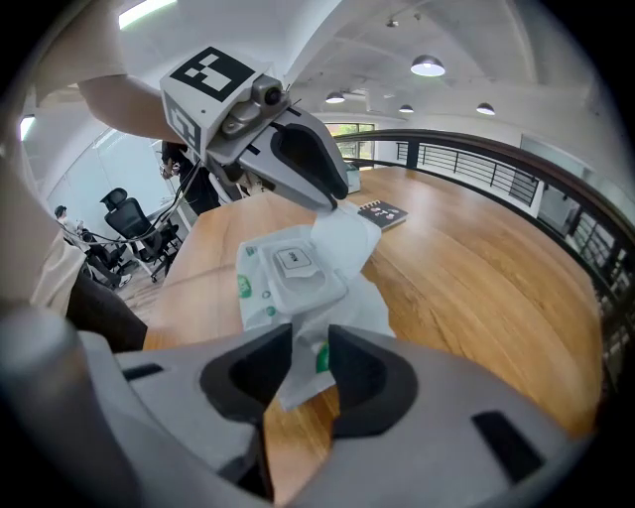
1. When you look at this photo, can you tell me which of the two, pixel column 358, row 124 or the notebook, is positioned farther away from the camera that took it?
Pixel column 358, row 124
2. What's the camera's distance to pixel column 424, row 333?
0.112 metres
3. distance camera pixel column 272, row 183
0.126 metres
